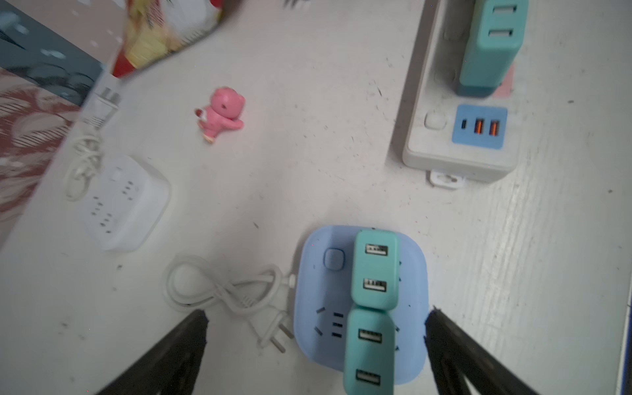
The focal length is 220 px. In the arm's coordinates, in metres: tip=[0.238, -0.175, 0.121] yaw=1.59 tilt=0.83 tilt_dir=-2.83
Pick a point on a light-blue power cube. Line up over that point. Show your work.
Light-blue power cube: pixel (321, 300)
Spot straight below the gripper: (345, 298)
Error right in the image ~ -0.019 m
Error up in the image ~ -0.002 m
Image right, in the arm's axes = (cos(yaw), sin(yaw)) = (cos(1.59), sin(1.59)) = (-0.019, 1.000)
Image up, in the arm's axes = (-sin(yaw), cos(yaw)) = (-1.000, -0.019)
Move = error right * image right + error up * image up = -0.019 * (-0.019, 1.000) + (-0.002) * (-1.000, -0.019) = (0.002, -0.019) m
Target = tip + move = (0.238, -0.175) + (0.002, -0.019) = (0.240, -0.194) m
Length of the move = sqrt(0.002**2 + (-0.019)**2) = 0.019 m
Already lined up (within 0.02 m)? 0.019 < 0.02, so yes
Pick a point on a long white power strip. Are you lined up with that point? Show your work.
Long white power strip: pixel (434, 143)
Spot straight below the gripper: (345, 298)
Error right in the image ~ 0.079 m
Error up in the image ~ 0.110 m
Image right, in the arm's axes = (cos(yaw), sin(yaw)) = (cos(1.59), sin(1.59)) = (-0.019, 1.000)
Image up, in the arm's axes = (-sin(yaw), cos(yaw)) = (-1.000, -0.019)
Move = error right * image right + error up * image up = 0.079 * (-0.019, 1.000) + 0.110 * (-1.000, -0.019) = (-0.112, 0.077) m
Target = tip + move = (0.238, -0.175) + (-0.112, 0.077) = (0.126, -0.098) m
Length of the move = sqrt((-0.112)**2 + 0.077**2) = 0.136 m
Lined up (within 0.02 m)? 0.136 >= 0.02, so no
